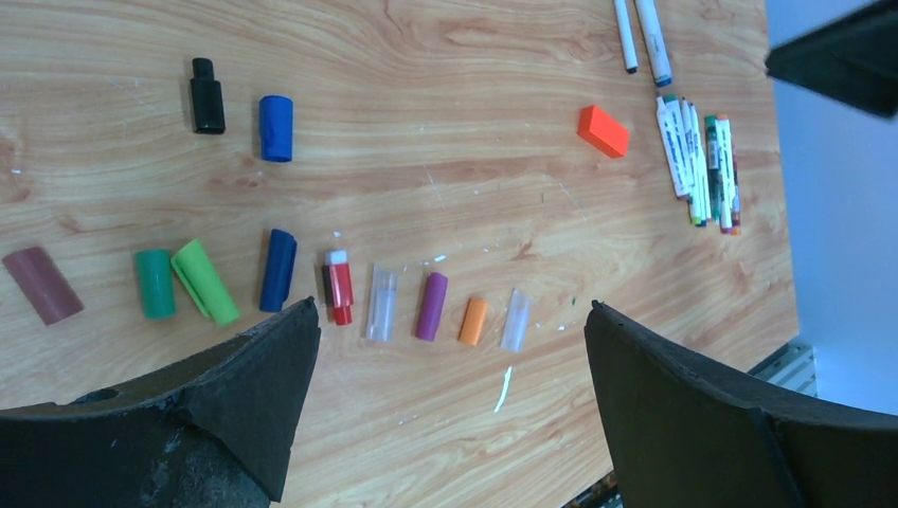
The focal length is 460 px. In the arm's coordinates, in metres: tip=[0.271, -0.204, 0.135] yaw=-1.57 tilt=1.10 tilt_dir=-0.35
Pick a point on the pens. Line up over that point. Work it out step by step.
Pens: pixel (700, 159)
Going straight down, the gripper lands at: (324, 307)
Gap right in the picture ≈ 0.394 m
Gap up in the picture ≈ 0.159 m
Picture right, in the arm's axes = (cos(yaw), sin(yaw)) = (cos(-1.57), sin(-1.57)) = (0.001, -1.000)
Picture up, in the arm's axes = (-sin(yaw), cos(yaw)) = (1.000, 0.001)
Move = gap right * picture right + gap up * picture up = 0.394 * (0.001, -1.000) + 0.159 * (1.000, 0.001) = (0.159, -0.394) m
New position = tip + move = (0.271, -0.204) + (0.159, -0.394) = (0.430, -0.598) m
Distance to move = sqrt(0.159^2 + (-0.394)^2) = 0.425 m
Lined up before the move (within 0.02 m)? 0.425 >= 0.02, so no
